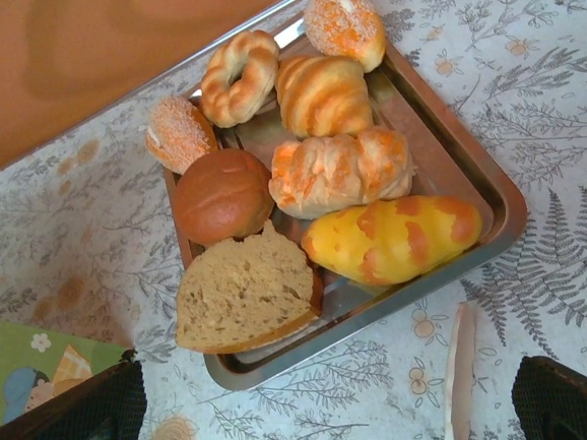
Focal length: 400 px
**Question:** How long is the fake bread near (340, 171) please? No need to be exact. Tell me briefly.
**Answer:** 0.11 m or so.

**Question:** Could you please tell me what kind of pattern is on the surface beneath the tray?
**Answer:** It has a pattern of leaves, sprigs and flowers on a pale background.

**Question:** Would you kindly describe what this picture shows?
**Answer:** A metal tray holding an assortment of bread and pastry items, which may be imitations, sits on a patterned surface, with dark gripper parts visible at the lower edges.

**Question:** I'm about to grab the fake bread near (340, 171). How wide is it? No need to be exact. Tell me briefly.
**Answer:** Approximately 0.05 m.

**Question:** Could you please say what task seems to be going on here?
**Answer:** The gripper seems to be positioned for handling the bread items on or around the tray, though it isn't visibly holding anything.

